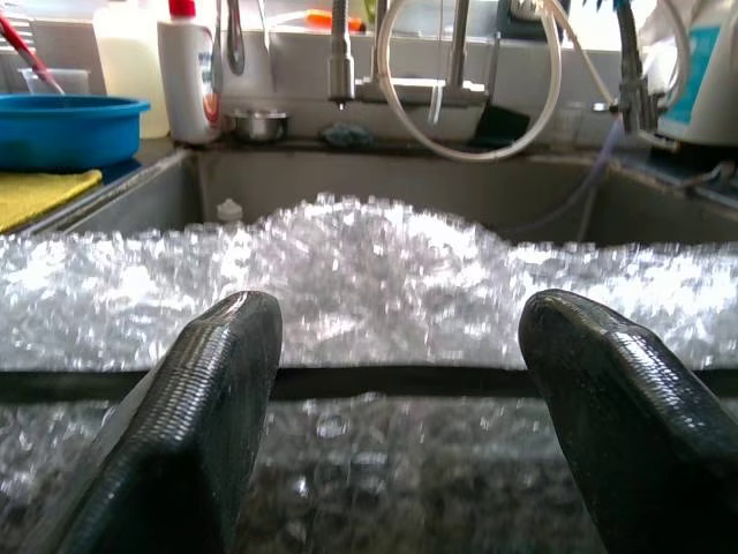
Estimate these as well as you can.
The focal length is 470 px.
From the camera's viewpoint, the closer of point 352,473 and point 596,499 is point 596,499.
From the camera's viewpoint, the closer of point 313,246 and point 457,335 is point 457,335.
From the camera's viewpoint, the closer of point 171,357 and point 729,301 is point 171,357.
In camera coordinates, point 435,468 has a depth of 132 mm.
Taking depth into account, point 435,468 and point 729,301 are 126 mm apart.
